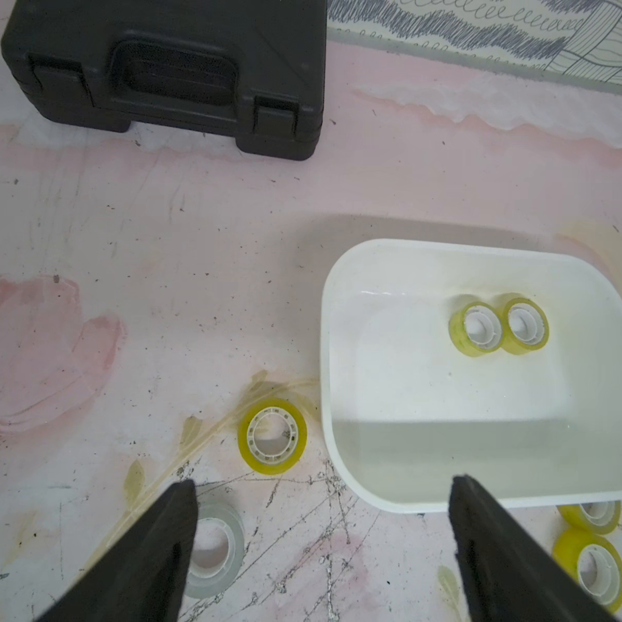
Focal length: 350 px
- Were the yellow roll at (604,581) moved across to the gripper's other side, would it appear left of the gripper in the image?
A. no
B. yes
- B
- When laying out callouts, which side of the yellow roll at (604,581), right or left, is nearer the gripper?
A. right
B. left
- B
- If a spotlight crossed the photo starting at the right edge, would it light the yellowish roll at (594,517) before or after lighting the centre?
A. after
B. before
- B
